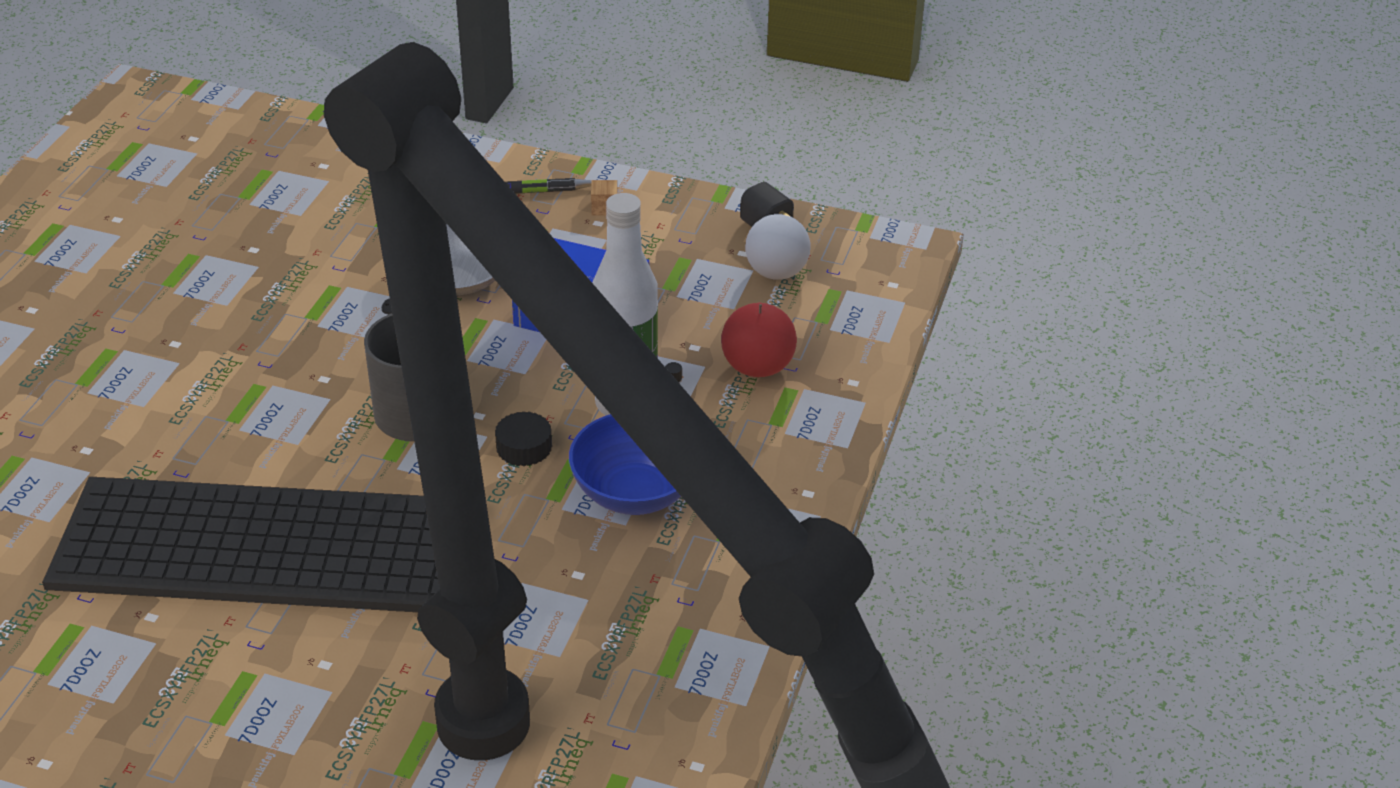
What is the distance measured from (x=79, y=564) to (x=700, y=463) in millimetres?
754

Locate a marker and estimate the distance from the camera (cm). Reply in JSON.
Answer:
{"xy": [548, 185], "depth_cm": 207.1}

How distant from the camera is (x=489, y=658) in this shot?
4.755 feet

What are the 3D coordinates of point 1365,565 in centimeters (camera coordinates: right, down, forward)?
(89.2, 23.0, 255.9)

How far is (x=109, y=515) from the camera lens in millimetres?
1679

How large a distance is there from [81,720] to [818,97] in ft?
7.050

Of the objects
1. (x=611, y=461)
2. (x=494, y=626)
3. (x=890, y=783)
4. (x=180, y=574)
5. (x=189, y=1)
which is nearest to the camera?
(x=890, y=783)

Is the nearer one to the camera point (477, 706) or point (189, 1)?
point (477, 706)

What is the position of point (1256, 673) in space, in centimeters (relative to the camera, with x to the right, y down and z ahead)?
(70.4, 35.3, 241.5)

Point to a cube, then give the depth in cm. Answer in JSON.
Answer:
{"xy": [601, 195], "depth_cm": 203.2}

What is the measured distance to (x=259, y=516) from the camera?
1.681 m

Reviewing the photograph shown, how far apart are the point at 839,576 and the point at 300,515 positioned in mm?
718

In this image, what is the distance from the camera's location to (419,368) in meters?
1.263

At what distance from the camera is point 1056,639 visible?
2453 mm

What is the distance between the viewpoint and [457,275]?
1.962 m

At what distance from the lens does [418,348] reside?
1252 mm

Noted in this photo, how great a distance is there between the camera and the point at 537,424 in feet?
5.804

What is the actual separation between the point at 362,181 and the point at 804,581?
1.136 m

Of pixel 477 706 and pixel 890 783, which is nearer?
pixel 890 783
